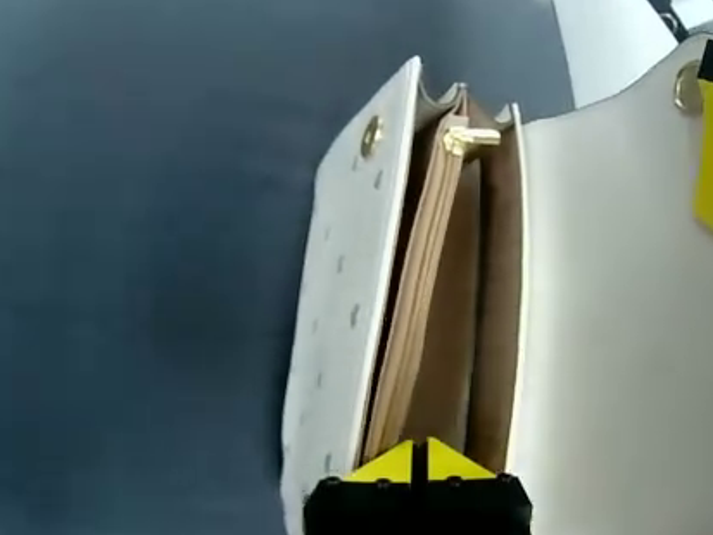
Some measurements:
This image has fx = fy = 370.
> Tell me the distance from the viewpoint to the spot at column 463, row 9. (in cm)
32.6
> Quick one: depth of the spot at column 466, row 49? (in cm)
31.2
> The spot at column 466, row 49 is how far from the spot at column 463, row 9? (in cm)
7.2
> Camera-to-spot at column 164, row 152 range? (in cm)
19.3
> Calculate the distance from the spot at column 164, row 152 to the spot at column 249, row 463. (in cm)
18.8
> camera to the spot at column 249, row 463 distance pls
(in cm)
18.3
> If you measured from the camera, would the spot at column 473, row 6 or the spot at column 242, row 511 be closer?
spot at column 242, row 511
